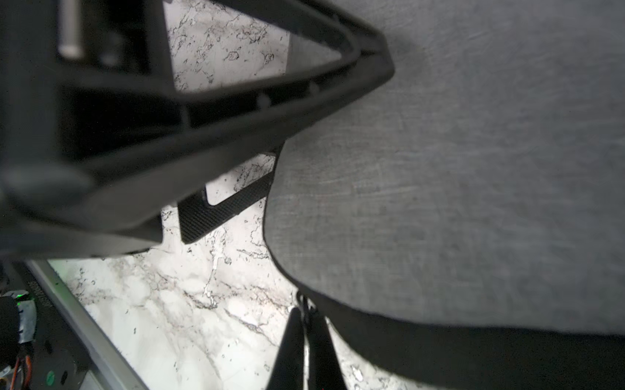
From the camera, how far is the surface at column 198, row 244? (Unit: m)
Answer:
0.200 metres
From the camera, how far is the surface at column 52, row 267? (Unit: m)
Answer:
0.261 metres
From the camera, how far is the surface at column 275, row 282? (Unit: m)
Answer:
0.172 metres
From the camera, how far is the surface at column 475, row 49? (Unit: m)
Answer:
0.096 metres
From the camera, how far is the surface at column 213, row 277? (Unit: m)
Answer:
0.189 metres
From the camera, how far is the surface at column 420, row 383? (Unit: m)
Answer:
0.129 metres
